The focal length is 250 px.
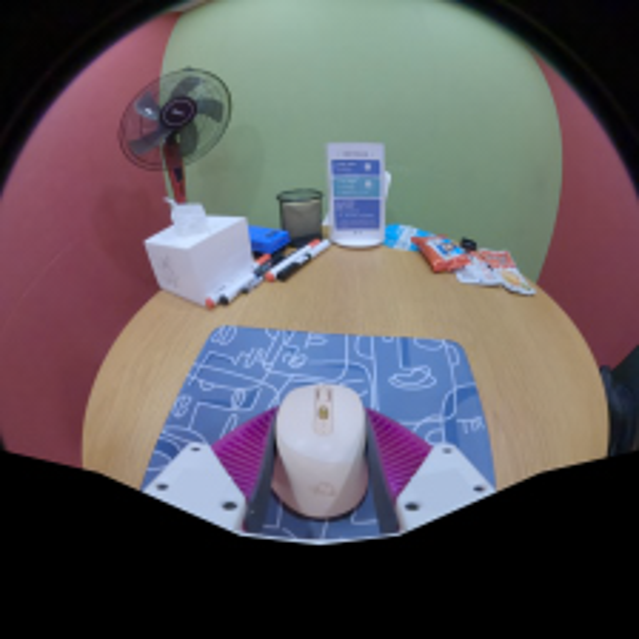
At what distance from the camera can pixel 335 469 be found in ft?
0.37

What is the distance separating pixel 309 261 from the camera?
41.9cm

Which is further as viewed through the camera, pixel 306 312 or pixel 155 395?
pixel 306 312

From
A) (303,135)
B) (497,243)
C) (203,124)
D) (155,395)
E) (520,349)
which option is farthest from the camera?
(497,243)

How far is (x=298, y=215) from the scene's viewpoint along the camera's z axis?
43.6cm

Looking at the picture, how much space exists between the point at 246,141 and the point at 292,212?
0.91m

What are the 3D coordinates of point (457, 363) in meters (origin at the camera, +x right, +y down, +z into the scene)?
(0.150, 0.049, 0.239)

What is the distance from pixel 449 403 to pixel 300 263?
11.76 inches

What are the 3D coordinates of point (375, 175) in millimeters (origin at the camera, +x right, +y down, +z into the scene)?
(98, -253, 382)

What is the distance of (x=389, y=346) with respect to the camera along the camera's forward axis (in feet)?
0.87

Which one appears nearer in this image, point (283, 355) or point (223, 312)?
point (283, 355)

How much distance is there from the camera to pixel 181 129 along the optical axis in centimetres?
57.6

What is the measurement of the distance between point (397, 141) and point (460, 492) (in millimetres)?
1255

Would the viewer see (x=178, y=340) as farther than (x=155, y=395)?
Yes

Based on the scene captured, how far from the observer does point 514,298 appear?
13.40 inches

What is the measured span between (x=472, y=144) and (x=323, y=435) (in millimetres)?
1367

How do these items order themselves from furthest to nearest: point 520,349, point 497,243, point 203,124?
point 497,243
point 203,124
point 520,349

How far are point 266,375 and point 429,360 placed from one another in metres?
0.17

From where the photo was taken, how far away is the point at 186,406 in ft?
0.68

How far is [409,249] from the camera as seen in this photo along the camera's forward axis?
0.46 metres

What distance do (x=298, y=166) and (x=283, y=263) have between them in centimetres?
91.6

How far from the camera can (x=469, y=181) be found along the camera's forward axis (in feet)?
3.10

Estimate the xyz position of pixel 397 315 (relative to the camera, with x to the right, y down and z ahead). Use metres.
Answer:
(0.100, -0.005, 0.311)
